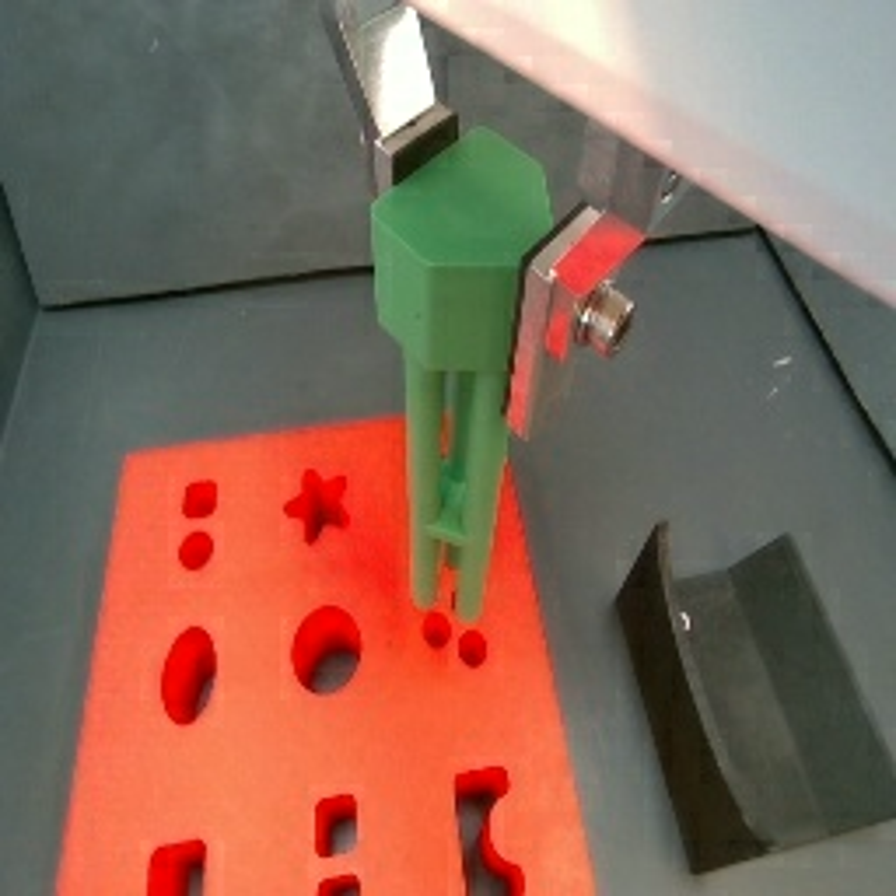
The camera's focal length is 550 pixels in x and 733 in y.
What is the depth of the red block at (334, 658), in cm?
28.0
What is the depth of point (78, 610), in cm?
33.7
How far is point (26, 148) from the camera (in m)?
0.420
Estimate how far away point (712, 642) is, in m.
0.334
